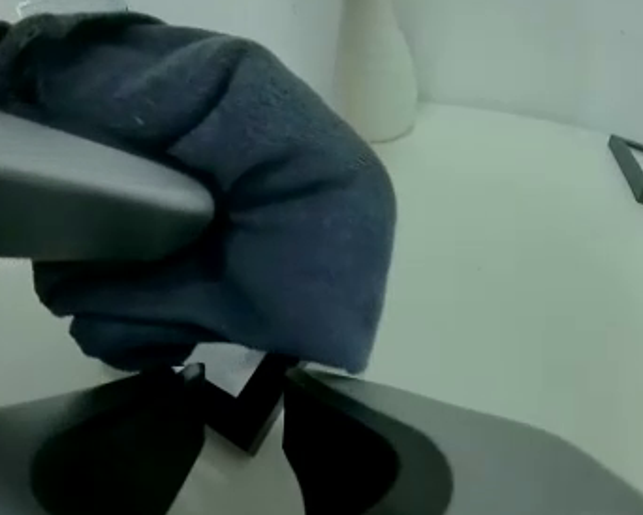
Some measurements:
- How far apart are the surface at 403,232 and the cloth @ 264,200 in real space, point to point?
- Estimated: 0.130 m.
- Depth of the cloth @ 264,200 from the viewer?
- It's roughly 0.092 m from the lens.
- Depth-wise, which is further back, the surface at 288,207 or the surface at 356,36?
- The surface at 356,36 is farther.
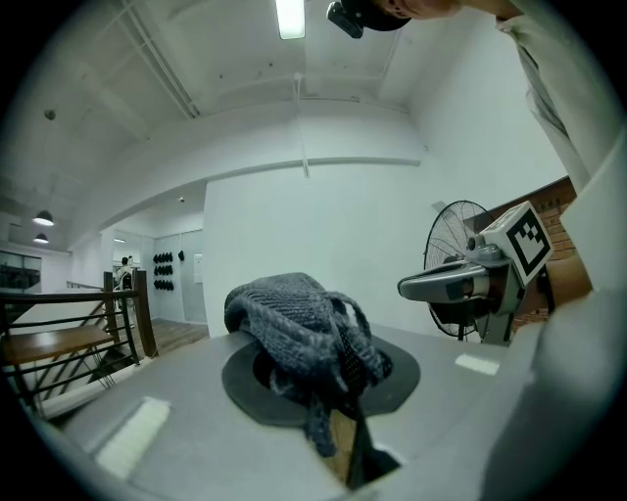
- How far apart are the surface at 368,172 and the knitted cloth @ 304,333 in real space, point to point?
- Estimated: 1.513 m.
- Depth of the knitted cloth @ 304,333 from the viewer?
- It's roughly 0.068 m from the lens.
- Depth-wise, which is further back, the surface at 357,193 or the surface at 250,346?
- The surface at 357,193 is farther.
